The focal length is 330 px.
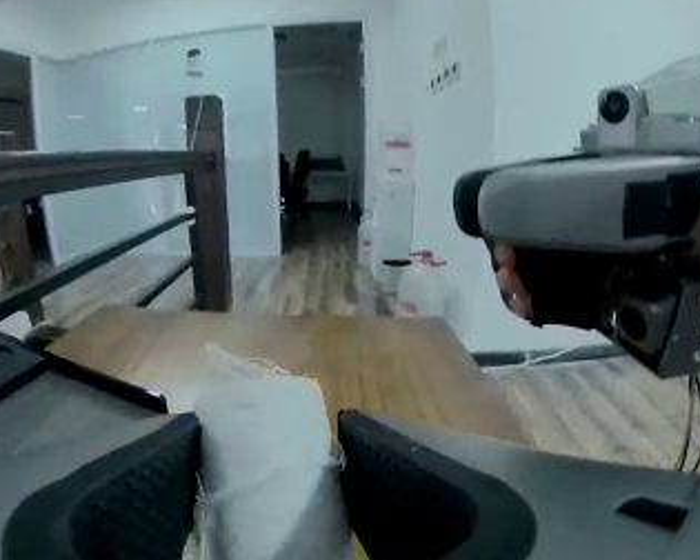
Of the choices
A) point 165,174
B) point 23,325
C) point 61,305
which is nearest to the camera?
point 165,174

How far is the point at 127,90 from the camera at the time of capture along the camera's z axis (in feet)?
9.706

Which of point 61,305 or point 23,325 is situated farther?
point 61,305

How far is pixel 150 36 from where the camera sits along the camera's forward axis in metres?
2.782

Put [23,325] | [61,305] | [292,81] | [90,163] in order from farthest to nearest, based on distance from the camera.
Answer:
[292,81] → [61,305] → [23,325] → [90,163]

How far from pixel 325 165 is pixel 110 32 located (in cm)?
385.1

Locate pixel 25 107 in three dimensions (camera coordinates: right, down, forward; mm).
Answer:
(-6832, -3756, 4549)

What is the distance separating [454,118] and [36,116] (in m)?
4.323

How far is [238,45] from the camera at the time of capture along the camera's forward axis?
3.099 m

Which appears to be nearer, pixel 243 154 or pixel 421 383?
pixel 421 383

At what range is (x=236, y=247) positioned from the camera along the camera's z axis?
3.897 meters

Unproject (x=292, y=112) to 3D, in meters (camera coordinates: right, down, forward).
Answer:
(-0.880, -2.810, 5.149)

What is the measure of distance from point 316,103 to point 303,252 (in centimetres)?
282.6

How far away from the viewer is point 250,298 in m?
2.839

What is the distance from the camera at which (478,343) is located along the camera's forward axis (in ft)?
6.395

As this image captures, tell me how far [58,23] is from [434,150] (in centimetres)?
454.7

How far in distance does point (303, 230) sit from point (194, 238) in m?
3.940

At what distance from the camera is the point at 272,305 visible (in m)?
2.732

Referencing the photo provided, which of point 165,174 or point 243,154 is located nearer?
point 165,174

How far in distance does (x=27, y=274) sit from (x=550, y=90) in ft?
11.473

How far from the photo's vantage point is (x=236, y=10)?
9.493ft

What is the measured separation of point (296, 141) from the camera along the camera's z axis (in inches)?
211.20

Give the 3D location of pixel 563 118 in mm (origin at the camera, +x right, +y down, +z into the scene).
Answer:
(1187, -831, 1630)
